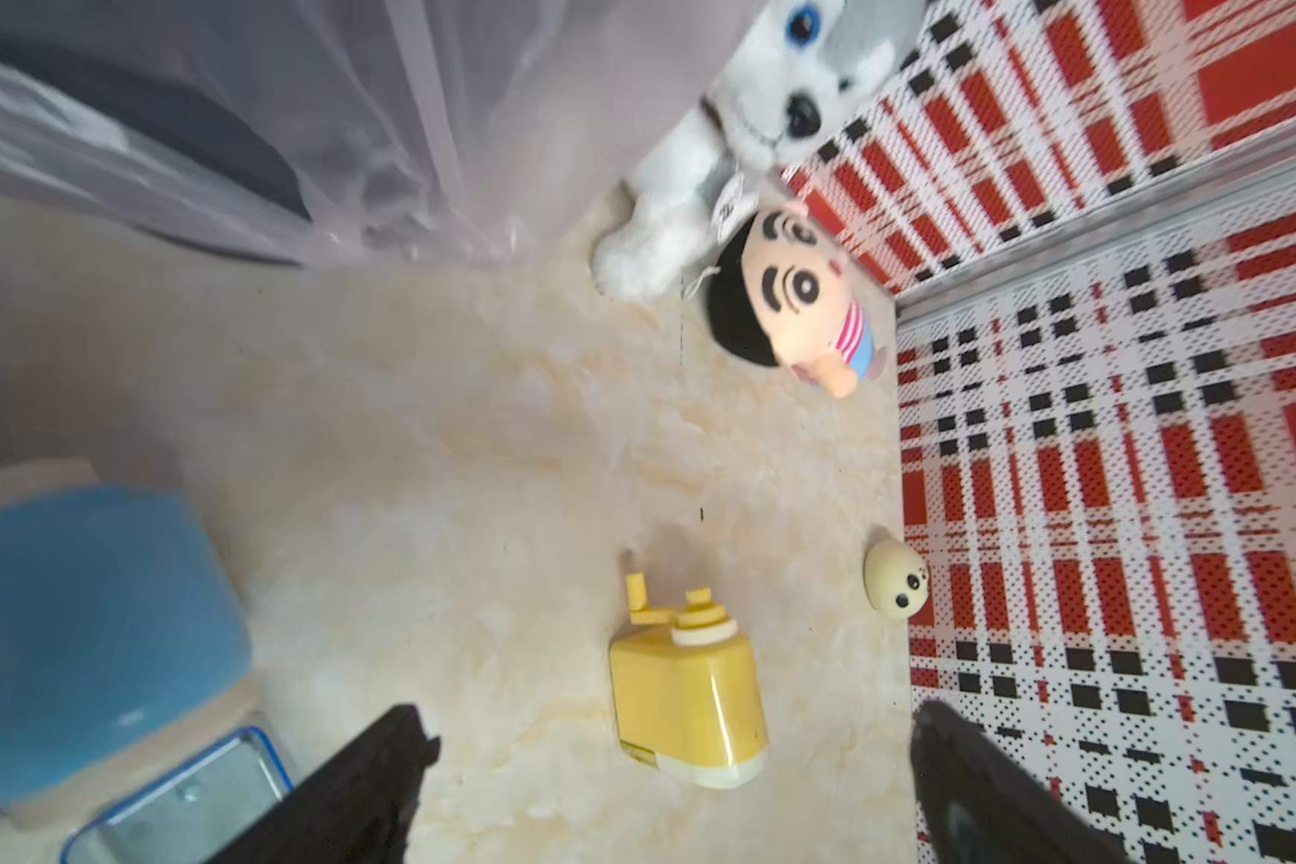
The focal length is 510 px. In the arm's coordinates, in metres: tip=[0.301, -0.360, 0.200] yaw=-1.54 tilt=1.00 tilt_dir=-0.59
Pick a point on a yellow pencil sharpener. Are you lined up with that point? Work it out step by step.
Yellow pencil sharpener: at (684, 665)
Where the gripper would land, going straight down: (388, 657)
Offset right in the image ≈ 0.119 m
Offset up in the image ≈ -0.007 m
Image right, in the arm's axes = (cos(yaw), sin(yaw)) = (cos(-1.54), sin(-1.54)) = (0.031, -1.000)
Image up, in the arm's axes = (-sin(yaw), cos(yaw)) = (1.000, 0.031)
Move = offset right * image right + offset up * image up = 0.119 * (0.031, -1.000) + (-0.007) * (1.000, 0.031) = (-0.003, -0.119) m
Target = tip + move = (0.301, -0.360) + (-0.003, -0.119) = (0.298, -0.479) m
Distance to move = sqrt((-0.003)^2 + (-0.119)^2) = 0.119 m
Lined up (within 0.02 m)? 0.119 >= 0.02, so no
